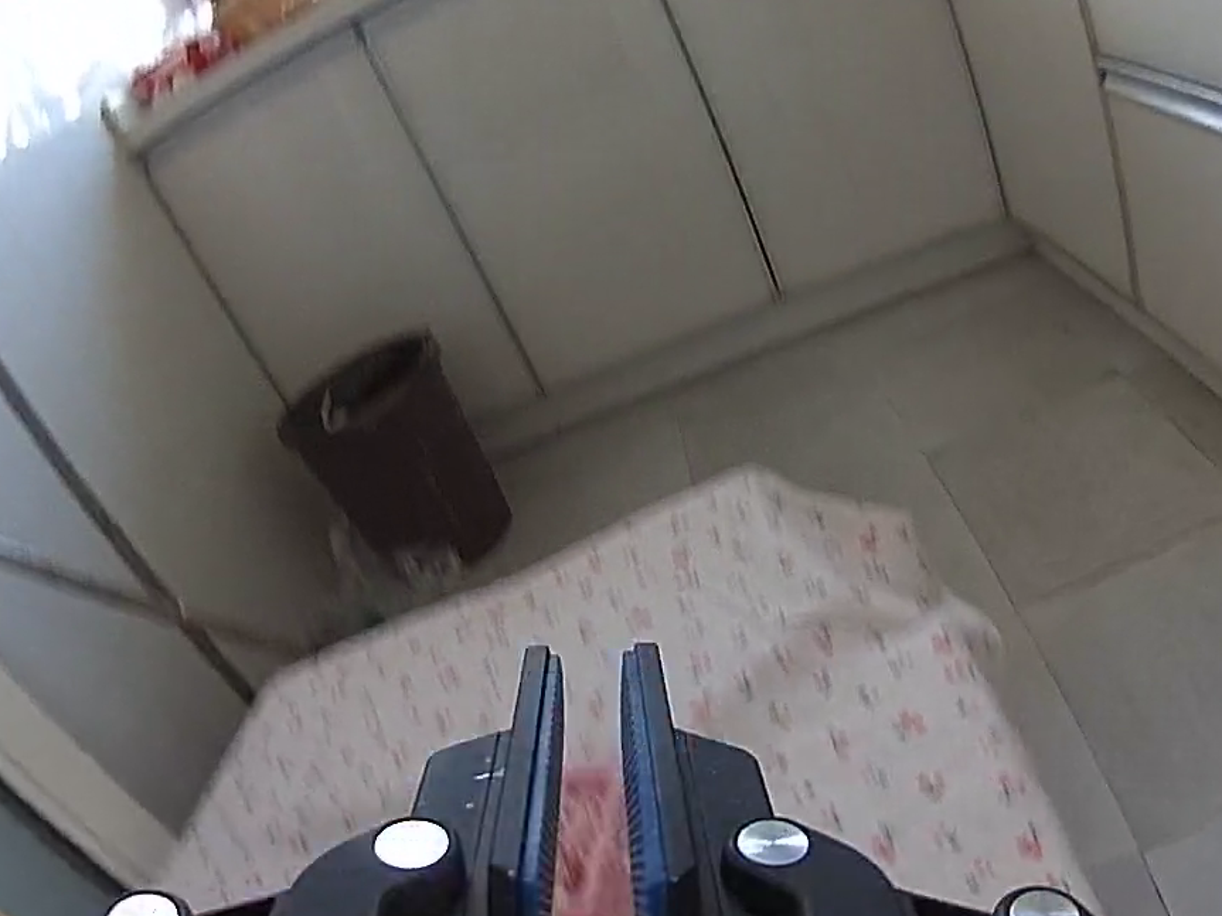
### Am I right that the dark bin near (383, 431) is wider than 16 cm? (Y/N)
Y

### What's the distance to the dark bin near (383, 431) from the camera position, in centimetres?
The dark bin near (383, 431) sits about 109.7 cm away.

